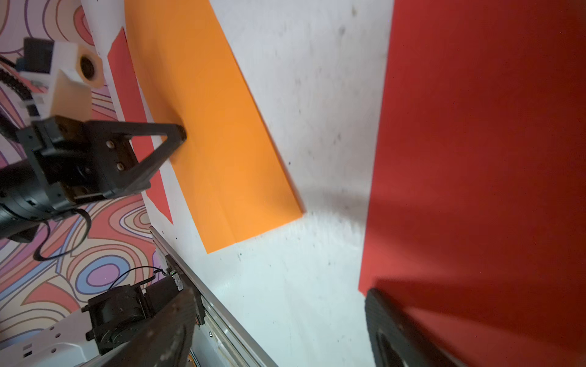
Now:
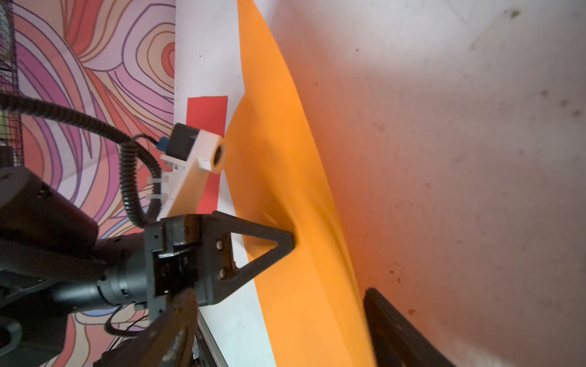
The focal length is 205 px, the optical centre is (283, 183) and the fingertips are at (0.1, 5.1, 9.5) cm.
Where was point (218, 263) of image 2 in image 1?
[113, 159]
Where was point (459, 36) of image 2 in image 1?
out of view
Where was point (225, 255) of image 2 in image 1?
[120, 152]
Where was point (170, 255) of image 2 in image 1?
[54, 152]
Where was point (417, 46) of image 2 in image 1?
out of view
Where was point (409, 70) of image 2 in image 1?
out of view
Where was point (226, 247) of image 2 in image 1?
[120, 146]
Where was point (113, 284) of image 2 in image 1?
[17, 199]
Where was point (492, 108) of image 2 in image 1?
out of view
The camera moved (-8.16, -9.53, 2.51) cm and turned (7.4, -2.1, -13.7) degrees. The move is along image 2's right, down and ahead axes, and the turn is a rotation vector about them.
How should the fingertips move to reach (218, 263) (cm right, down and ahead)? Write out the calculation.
Same point in image 1: (113, 159)
Lens distortion: small
Corrected for the turn = (113, 159) rotated by (-7.4, 2.1, 13.7) degrees = (135, 149)
Shift in y = 149 - 263 = -114 px
Pixels from centre = 149 - 183 = -34 px
Depth = (focal length · move down - pixels from centre · move ahead) / shift = (205 · (-9.53) - (-34) · 2.51) / (-114) = (-1953.65 - (-85.34)) / (-114) = -1868.31 / (-114) = 16.4 cm
Right of the camera ≈ -5.1 cm
Down from the camera ≈ 6.0 cm
From the fingertips = (right, down, depth) - fingertips = (-5.1, 6.0, 16.4) - (0.1, 5.1, 9.5) = (-5.2, 0.9, 6.9) cm
Between the fingers? no
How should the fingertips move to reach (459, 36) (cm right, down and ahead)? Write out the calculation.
Same point in image 1: out of view, so can't triangulate
Depth ≈ 9.7 cm
Right of the camera ≈ 8.3 cm
Down from the camera ≈ -6.5 cm
From the fingertips = (right, down, depth) - fingertips = (8.3, -6.5, 9.7) - (0.1, 5.1, 9.5) = (8.2, -11.6, 0.2) cm
Between the fingers? no
